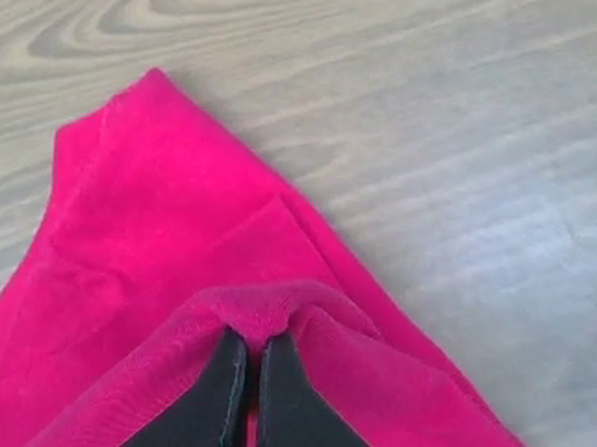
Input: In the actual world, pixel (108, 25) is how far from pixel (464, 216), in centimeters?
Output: Approximately 15.3 cm.
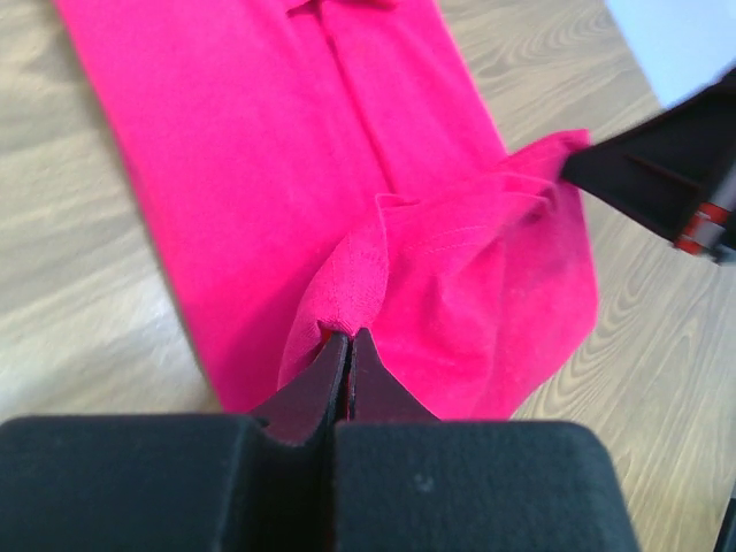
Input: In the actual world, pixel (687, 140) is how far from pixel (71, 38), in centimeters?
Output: Approximately 26.6 cm.
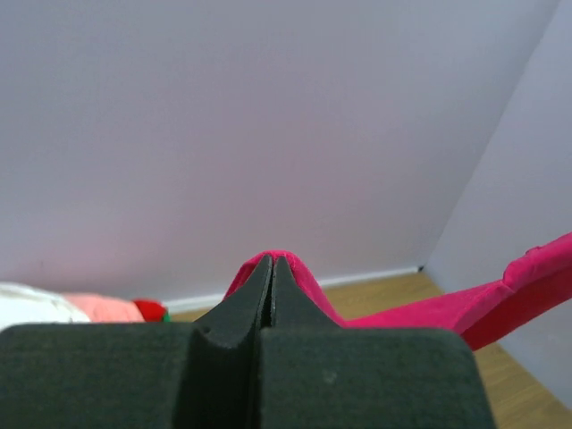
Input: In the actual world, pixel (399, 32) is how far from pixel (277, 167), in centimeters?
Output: Approximately 32.8 cm.
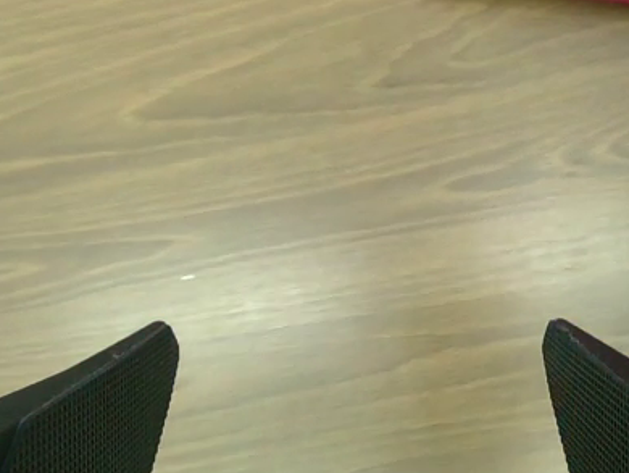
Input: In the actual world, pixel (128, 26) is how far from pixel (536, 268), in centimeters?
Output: Approximately 25.2 cm.
